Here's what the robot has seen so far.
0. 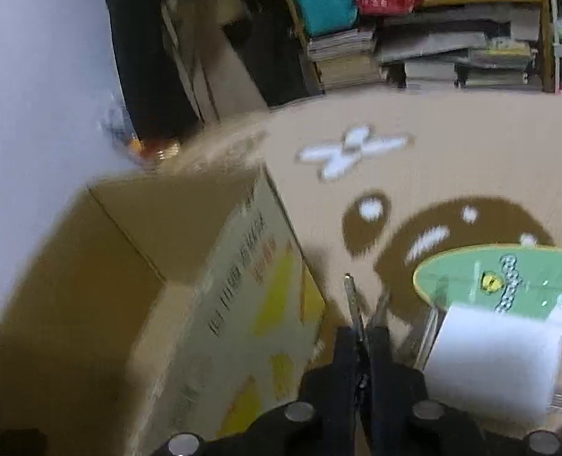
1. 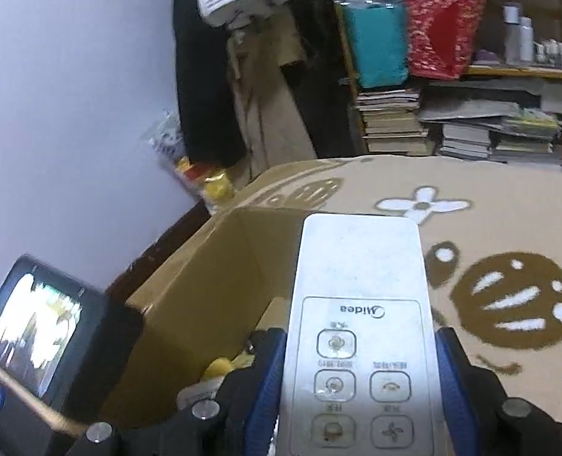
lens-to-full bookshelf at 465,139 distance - 103.0 cm
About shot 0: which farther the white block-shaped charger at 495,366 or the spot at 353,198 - The spot at 353,198
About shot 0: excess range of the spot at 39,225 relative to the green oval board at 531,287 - 81.6 cm
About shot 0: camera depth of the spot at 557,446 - 5.1 cm
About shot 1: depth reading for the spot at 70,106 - 97.5 cm
